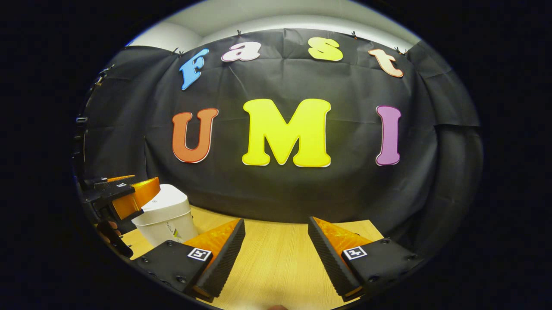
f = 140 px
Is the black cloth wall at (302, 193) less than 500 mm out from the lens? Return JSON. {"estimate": false}
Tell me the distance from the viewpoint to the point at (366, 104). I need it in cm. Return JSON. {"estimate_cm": 54.6}
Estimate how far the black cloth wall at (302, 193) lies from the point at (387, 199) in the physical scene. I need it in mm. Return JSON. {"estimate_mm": 518}
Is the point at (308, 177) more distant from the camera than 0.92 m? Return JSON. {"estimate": false}
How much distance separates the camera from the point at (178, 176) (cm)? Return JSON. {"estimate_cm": 78.0}
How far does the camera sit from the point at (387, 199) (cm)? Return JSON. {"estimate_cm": 58.3}
